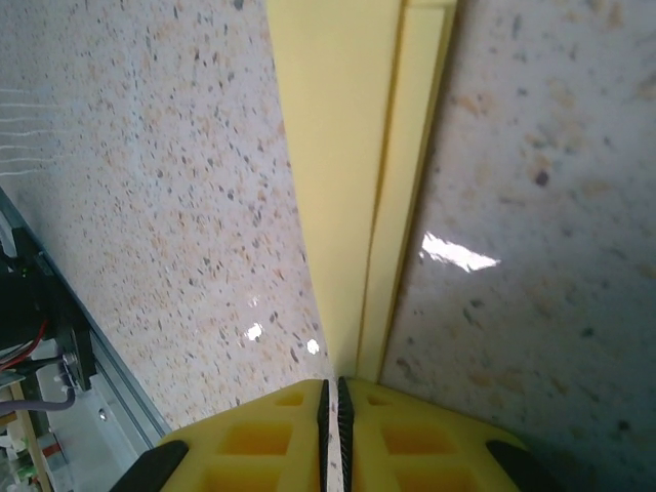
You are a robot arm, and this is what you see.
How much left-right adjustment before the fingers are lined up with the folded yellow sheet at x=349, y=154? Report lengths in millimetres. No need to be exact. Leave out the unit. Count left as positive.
-2

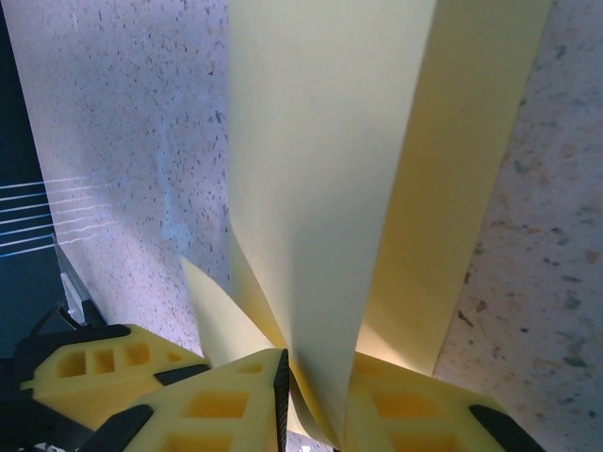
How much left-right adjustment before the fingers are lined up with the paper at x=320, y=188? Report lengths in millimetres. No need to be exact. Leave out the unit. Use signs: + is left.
-3

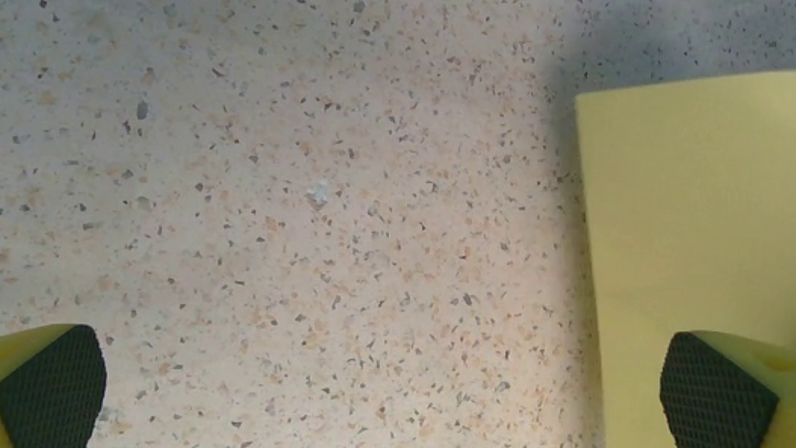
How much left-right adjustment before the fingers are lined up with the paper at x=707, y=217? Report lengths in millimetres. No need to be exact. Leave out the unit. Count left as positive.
-122

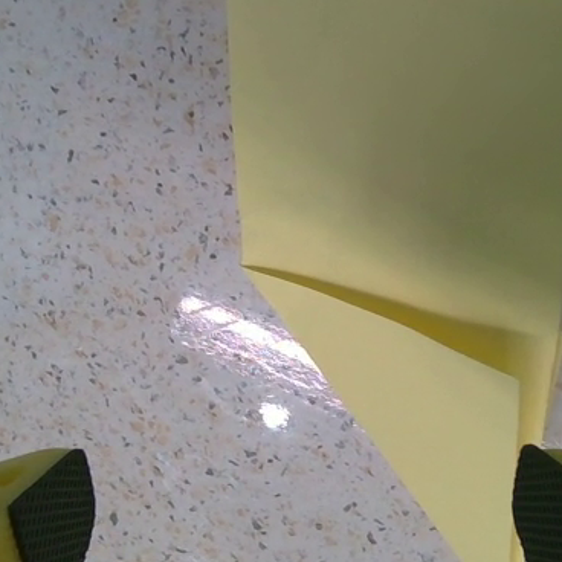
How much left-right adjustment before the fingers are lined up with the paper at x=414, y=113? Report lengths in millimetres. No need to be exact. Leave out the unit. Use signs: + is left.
-30

